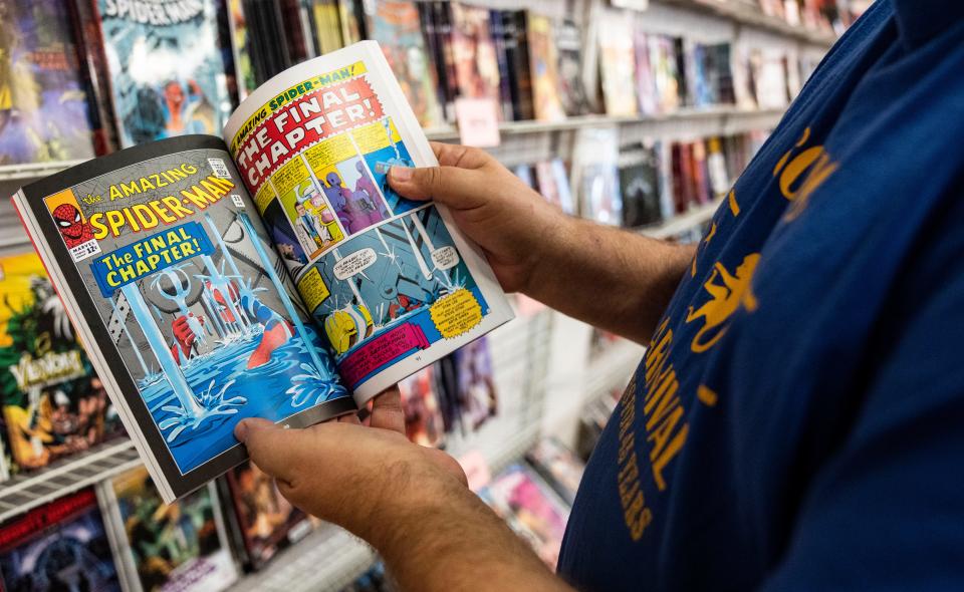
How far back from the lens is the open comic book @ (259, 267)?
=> About 68.8 centimeters.
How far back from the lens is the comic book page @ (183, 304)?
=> About 65.3 centimeters.
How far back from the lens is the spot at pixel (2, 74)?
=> About 76.3 centimeters.
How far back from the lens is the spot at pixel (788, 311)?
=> About 44.7 centimeters.
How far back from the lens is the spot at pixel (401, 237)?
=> About 71.3 centimeters.
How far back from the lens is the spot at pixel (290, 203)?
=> About 70.1 centimeters.
